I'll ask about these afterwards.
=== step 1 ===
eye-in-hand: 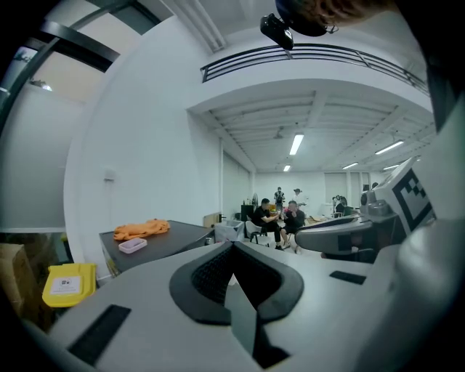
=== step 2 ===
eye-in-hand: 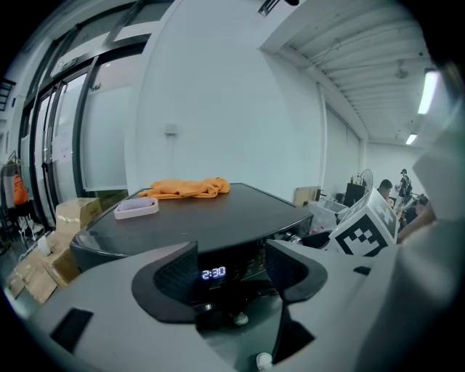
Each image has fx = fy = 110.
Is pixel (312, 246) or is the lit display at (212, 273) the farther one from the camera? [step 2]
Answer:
Pixel (312, 246) is further away.
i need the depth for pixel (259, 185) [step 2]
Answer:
Approximately 1.09 metres.
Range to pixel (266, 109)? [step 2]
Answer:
Looks like 0.94 metres.
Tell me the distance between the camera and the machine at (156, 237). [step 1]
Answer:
Somewhere near 0.53 metres.
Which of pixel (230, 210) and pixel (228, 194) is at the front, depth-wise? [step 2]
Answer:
Looks like pixel (230, 210).
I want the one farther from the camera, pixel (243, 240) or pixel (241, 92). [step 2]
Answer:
I think pixel (241, 92).
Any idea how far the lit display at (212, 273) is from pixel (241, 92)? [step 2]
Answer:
1.22 metres
